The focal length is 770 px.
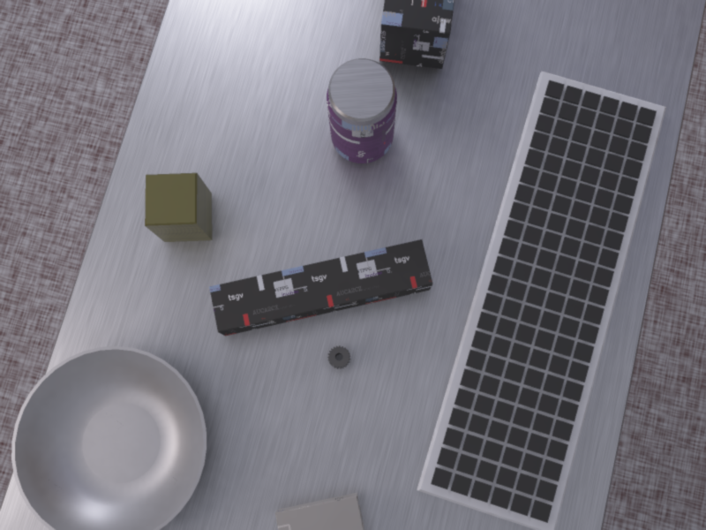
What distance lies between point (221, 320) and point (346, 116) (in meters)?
0.220

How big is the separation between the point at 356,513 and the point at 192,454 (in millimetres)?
161

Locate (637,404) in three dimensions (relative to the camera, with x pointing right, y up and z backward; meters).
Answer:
(0.520, -0.254, -1.412)

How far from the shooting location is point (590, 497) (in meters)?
0.723

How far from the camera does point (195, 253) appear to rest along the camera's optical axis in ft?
2.532

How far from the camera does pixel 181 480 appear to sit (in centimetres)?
71.3

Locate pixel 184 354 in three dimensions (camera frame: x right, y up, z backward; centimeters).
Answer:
(-16.5, -8.7, -75.4)

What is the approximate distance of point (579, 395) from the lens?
0.724 m

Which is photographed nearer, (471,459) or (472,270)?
(471,459)

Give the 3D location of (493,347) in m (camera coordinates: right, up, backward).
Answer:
(0.134, -0.078, -0.733)

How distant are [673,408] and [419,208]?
2.880ft

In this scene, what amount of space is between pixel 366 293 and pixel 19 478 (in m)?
0.356

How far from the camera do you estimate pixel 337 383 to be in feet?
2.448

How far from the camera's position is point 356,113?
2.203 ft

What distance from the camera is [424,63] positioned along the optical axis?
0.794m

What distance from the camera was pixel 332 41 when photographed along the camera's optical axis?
31.92 inches

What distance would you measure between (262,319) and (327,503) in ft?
0.584

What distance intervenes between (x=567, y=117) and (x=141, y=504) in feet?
1.827

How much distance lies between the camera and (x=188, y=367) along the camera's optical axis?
0.751 m

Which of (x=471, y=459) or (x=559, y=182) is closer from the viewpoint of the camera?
(x=471, y=459)
